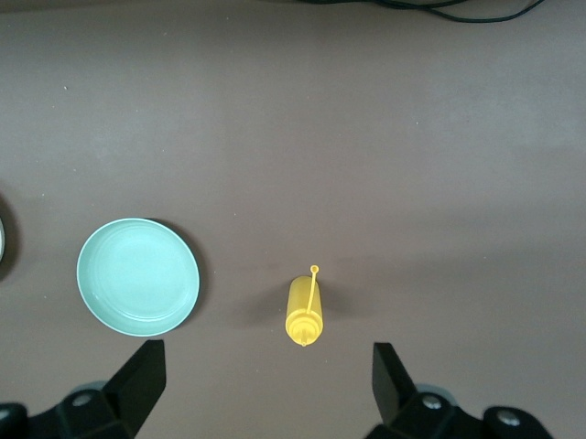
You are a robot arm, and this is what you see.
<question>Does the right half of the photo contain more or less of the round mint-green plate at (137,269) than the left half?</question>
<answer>Less</answer>
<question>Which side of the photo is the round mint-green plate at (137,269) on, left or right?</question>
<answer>Left</answer>
